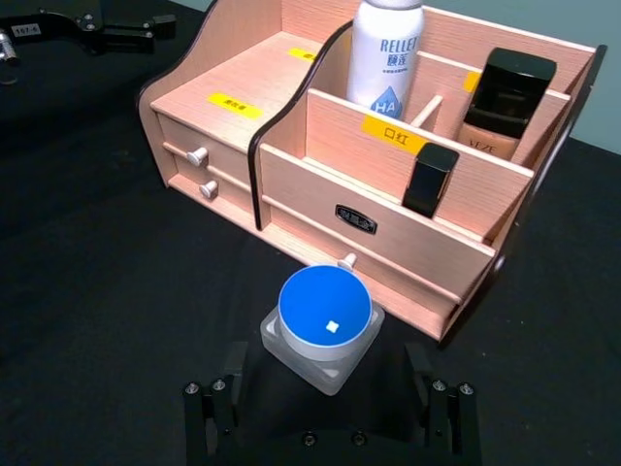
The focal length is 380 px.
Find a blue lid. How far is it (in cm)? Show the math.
Location: (324, 301)
Endpoints: (278, 305), (371, 305)
Apparent size = 371 - 278 = 93 px
Real size ≈ 5.2 cm
Distance = focal length * real size / apparent size = 380 * 5.2 / 93 = 21.2 cm
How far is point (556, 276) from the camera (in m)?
0.297
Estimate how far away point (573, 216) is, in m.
0.340
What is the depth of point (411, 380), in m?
0.145
